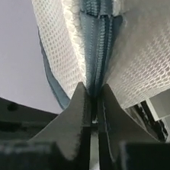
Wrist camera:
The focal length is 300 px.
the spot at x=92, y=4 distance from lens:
107 millimetres
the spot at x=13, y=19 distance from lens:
717 millimetres
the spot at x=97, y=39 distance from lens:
114 millimetres
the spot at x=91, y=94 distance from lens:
126 millimetres
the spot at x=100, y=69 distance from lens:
121 millimetres
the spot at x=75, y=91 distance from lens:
129 millimetres
